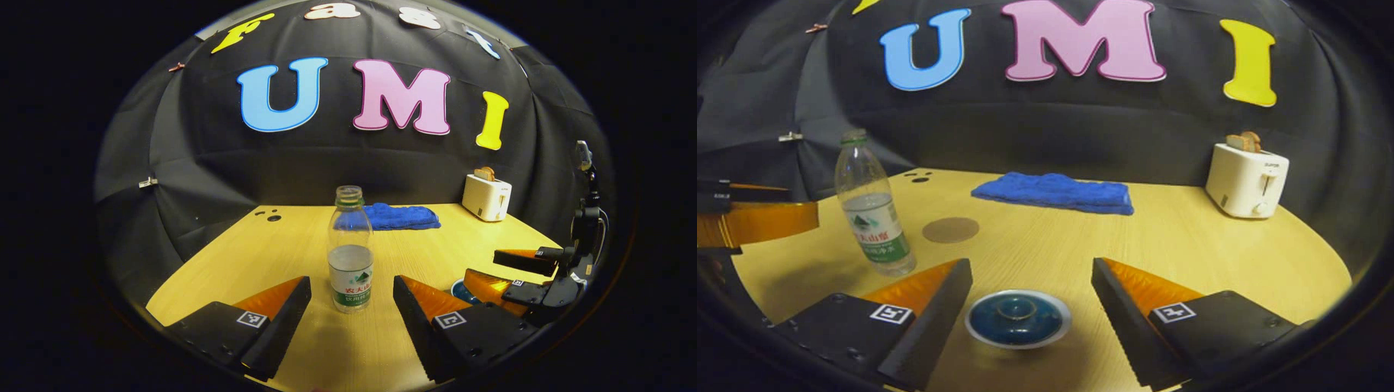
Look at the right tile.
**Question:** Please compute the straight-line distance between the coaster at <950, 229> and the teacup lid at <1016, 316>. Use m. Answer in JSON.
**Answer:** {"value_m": 0.265}

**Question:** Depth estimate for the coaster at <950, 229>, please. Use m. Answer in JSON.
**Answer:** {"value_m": 0.410}

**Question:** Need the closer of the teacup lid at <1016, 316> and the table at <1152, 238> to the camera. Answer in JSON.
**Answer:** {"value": "teacup lid"}

